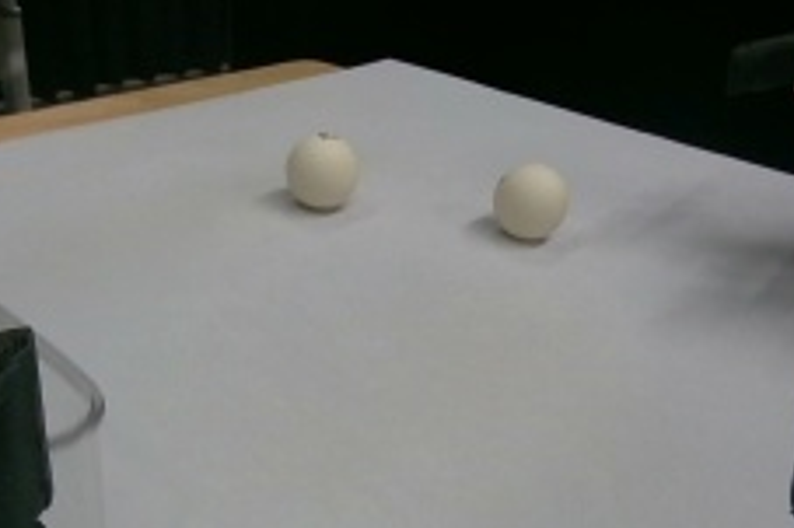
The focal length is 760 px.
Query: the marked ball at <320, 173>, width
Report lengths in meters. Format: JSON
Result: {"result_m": 0.038}
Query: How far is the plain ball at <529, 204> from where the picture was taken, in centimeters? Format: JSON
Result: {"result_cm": 39.7}
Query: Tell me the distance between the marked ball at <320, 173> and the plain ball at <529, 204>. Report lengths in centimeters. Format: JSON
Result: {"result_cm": 11.1}
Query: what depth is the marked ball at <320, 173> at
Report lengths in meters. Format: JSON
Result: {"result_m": 0.403}
